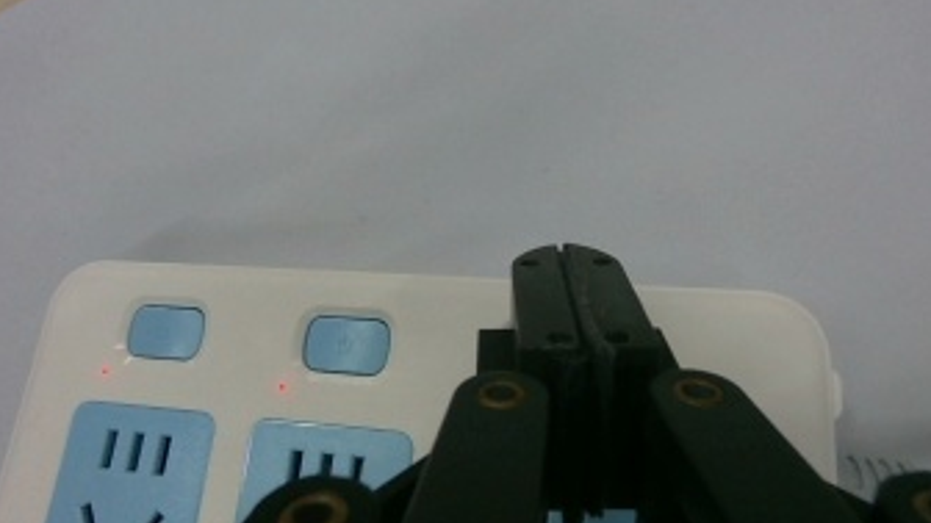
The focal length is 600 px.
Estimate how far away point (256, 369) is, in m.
0.124
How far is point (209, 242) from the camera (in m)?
0.169
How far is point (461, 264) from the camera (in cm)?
15.5
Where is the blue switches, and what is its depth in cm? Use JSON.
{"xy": [347, 344], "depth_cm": 12.2}
